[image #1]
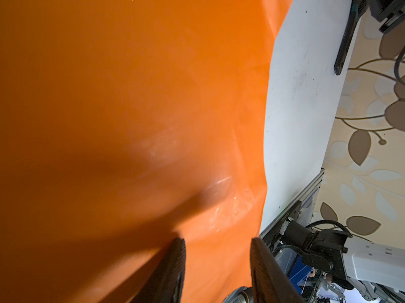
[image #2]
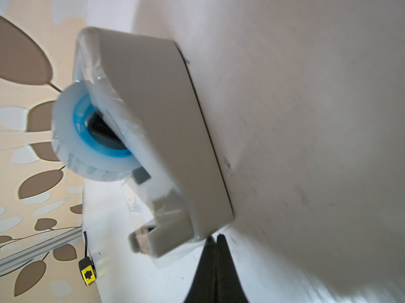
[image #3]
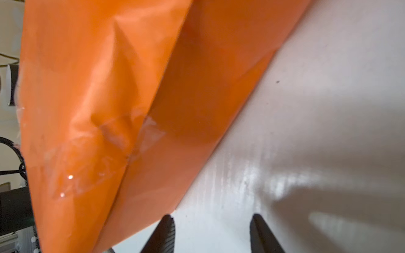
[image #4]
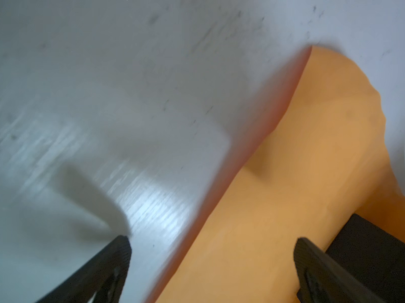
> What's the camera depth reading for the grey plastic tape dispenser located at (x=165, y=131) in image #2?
3.4 in.
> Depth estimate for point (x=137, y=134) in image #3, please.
3.0 in.
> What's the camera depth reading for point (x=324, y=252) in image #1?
13.3 in.
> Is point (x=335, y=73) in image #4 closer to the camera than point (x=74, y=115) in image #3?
No.
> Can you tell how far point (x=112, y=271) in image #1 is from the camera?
3.4 in.
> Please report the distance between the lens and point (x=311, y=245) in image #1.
14.5 in.
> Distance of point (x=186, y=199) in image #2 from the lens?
3.4 in.
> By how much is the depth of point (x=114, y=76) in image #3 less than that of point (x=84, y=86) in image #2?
0.9 in.
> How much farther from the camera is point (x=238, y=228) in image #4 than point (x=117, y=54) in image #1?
3.4 in.
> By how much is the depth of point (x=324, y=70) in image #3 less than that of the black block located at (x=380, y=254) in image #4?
3.4 in.
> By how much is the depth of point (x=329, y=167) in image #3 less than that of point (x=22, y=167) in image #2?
12.2 in.
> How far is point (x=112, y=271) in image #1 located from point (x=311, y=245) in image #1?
17.1 in.
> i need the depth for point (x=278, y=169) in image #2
3.0 in.
